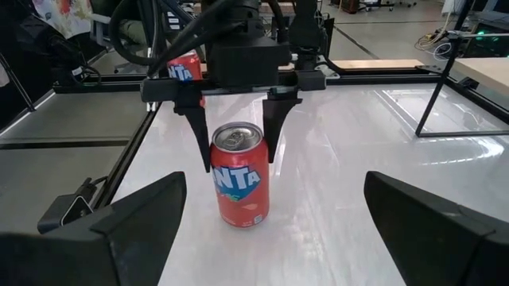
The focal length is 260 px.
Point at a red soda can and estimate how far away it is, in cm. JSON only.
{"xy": [184, 66], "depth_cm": 49.8}
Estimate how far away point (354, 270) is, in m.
0.280
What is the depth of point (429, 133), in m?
0.492
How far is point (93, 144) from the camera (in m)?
1.802
